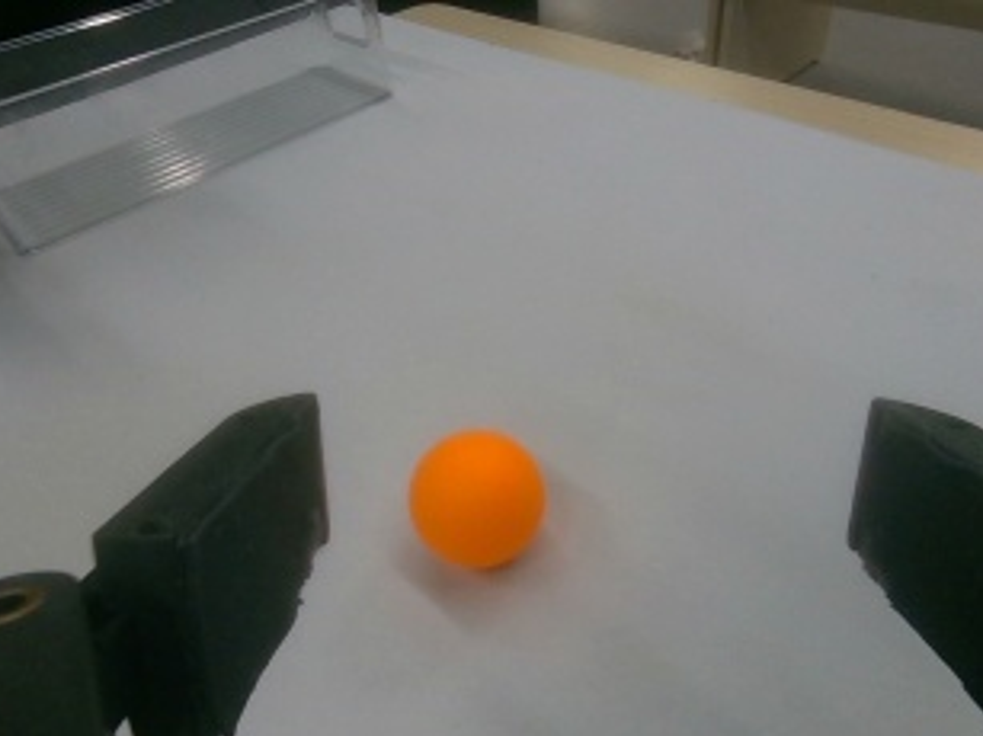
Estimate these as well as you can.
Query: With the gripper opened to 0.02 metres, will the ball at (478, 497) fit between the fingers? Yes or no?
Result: no
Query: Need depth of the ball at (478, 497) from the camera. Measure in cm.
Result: roughly 19.1 centimetres
